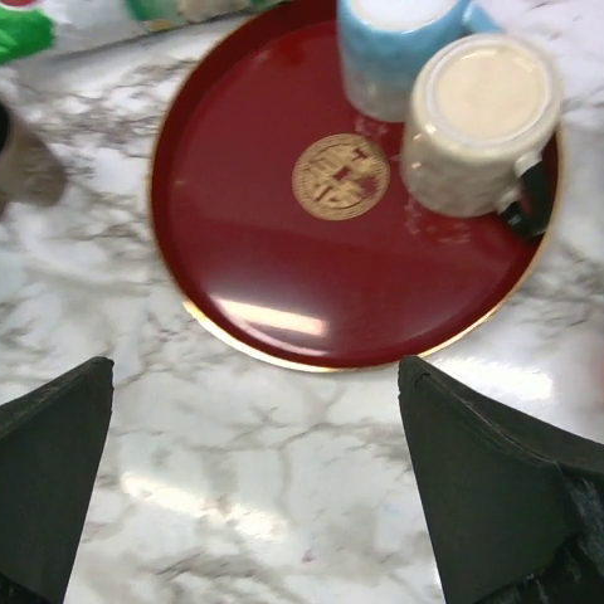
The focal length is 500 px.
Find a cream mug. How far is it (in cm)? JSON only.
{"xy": [487, 97], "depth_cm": 28.1}
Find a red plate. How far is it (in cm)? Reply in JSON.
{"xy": [361, 279], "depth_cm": 36.1}
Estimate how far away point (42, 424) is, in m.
0.10
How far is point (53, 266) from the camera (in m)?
0.43
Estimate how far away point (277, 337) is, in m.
0.37
